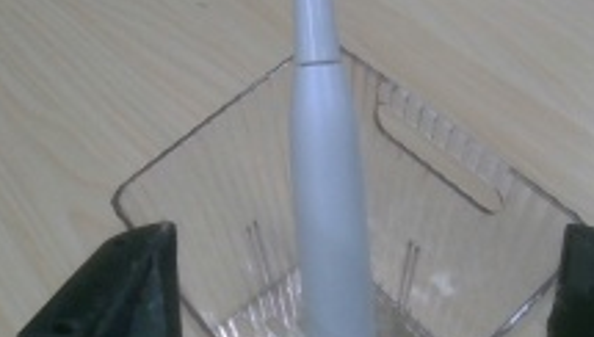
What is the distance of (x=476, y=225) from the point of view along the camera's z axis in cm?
19.3

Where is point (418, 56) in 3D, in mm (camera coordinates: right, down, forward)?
(75, -68, 373)

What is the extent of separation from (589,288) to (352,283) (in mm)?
112

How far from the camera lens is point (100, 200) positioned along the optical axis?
318 millimetres

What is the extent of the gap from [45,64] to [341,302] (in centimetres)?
28.4

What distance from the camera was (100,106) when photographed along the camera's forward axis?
1.192 feet

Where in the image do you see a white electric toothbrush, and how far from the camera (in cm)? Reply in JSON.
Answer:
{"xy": [330, 222], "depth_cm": 19.2}

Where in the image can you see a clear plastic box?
[446,233]

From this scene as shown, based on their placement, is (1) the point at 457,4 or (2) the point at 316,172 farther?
(1) the point at 457,4

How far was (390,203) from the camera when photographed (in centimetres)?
22.9

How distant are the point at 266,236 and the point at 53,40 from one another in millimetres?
240

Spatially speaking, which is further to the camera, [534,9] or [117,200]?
[534,9]

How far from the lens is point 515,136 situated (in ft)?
1.072

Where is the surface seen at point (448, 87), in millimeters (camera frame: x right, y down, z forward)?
(89, -47, 354)

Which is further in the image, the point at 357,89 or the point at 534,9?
the point at 534,9

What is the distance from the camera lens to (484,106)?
0.343m

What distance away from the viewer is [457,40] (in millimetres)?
379

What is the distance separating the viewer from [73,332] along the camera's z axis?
0.067 m

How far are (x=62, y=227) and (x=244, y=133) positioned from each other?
14.7 cm
